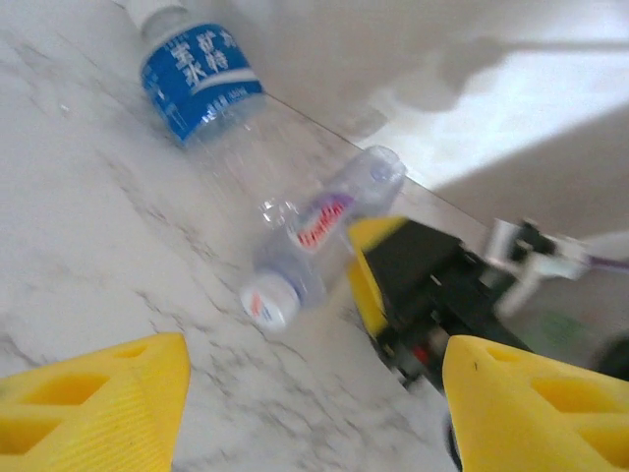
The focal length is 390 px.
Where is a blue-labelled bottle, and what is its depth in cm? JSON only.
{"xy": [200, 83], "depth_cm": 21.1}
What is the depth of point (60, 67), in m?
0.218
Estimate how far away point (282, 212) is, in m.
0.295
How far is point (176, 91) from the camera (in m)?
0.211
